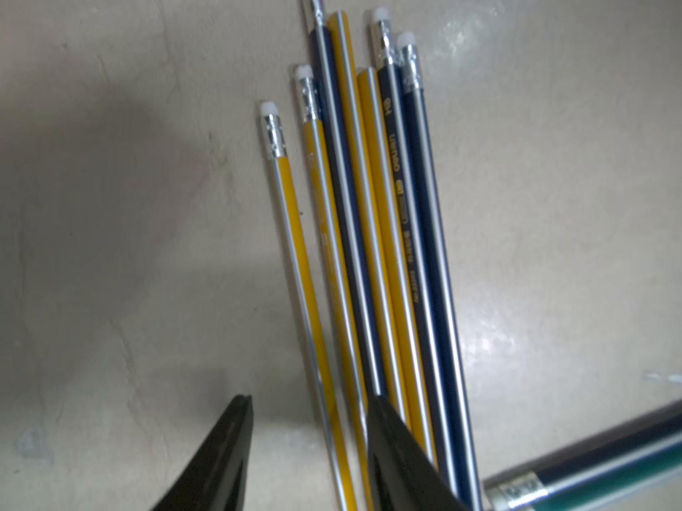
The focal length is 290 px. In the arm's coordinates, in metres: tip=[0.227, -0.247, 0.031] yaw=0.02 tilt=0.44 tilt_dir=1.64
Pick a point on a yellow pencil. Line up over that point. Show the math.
Yellow pencil: at (272, 128)
Going straight down, the gripper lands at: (315, 392)
Error right in the picture ≈ -0.014 m
Error up in the picture ≈ 0.089 m
Picture right, in the arm's axes = (cos(yaw), sin(yaw)) = (cos(0.02), sin(0.02)) = (1.000, 0.020)
Picture up, in the arm's axes = (-sin(yaw), cos(yaw)) = (-0.020, 1.000)
Move = error right × picture right + error up × picture up = -0.014 × (1.000, 0.020) + 0.089 × (-0.020, 1.000) = (-0.016, 0.089) m
Goal = tip + move = (0.227, -0.247) + (-0.016, 0.089) = (0.211, -0.158) m
Distance to move = √((-0.016)² + 0.089²) = 0.090 m
Already lined up (within 0.02 m)? 0.090 ≥ 0.02, so no
